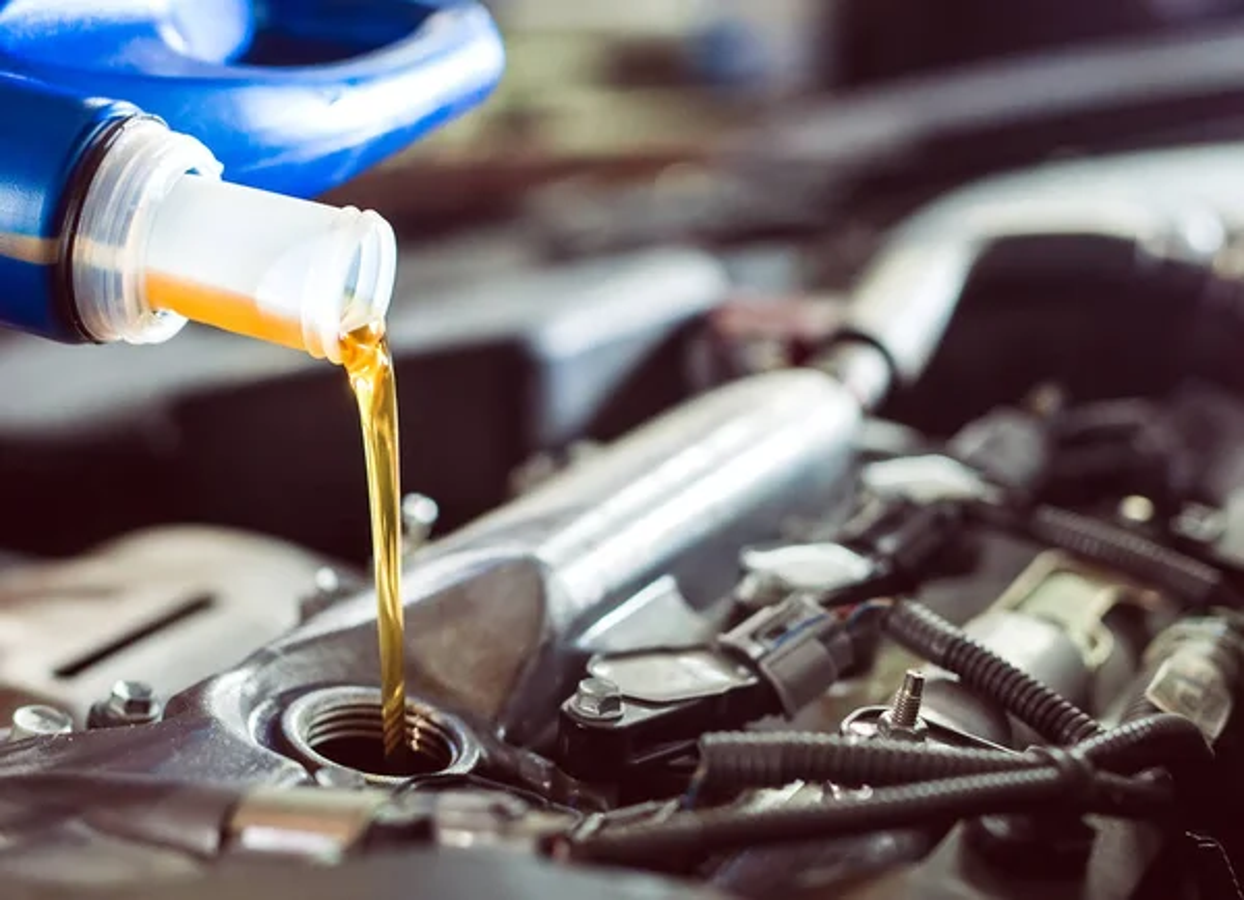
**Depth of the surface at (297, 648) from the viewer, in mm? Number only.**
672

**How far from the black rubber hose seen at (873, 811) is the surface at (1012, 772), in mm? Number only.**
41

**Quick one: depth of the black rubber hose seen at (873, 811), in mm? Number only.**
559

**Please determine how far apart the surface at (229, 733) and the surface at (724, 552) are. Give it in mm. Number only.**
214

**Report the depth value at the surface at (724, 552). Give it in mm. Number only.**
777

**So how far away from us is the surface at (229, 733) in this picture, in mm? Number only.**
616

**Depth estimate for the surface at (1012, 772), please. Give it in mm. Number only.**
579

